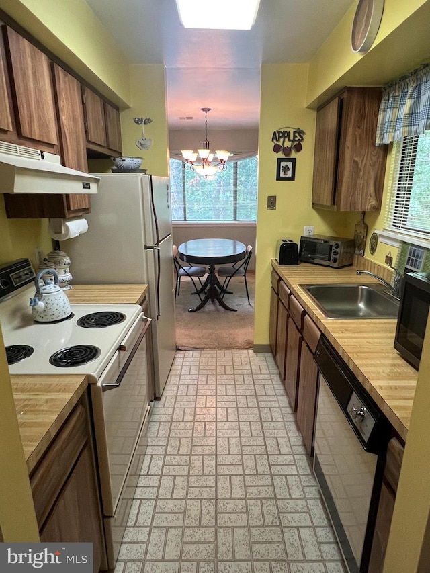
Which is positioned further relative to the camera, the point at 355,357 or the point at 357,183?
the point at 357,183

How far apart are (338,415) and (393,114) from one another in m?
1.79

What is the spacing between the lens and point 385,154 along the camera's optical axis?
227cm

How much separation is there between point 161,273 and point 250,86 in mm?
2264

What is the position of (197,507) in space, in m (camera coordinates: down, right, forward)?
(1.10, -0.09, 1.68)

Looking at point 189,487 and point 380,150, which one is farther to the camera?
point 380,150

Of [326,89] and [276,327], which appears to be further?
[276,327]

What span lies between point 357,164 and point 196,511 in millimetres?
2286

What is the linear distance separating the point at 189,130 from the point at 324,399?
18.0 feet

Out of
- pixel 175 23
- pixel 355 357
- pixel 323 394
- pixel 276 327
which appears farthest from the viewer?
pixel 276 327

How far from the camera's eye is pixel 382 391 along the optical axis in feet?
3.47

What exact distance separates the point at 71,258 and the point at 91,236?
21 centimetres

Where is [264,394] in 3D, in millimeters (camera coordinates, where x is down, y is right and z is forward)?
(834, 381, 2604)

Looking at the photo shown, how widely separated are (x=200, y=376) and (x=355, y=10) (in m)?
2.60

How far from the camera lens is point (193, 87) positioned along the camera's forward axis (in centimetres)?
341

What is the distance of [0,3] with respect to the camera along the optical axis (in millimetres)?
1186

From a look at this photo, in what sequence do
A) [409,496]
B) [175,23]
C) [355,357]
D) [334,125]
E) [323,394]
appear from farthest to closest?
[334,125] > [175,23] > [323,394] > [355,357] > [409,496]

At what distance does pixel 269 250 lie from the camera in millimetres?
3012

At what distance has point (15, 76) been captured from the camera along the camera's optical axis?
1.31m

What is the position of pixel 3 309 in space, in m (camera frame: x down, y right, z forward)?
(0.11, -0.97, 1.55)

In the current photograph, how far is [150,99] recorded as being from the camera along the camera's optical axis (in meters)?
2.68

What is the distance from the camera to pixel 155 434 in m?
2.18

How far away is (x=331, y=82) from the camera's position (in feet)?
7.02
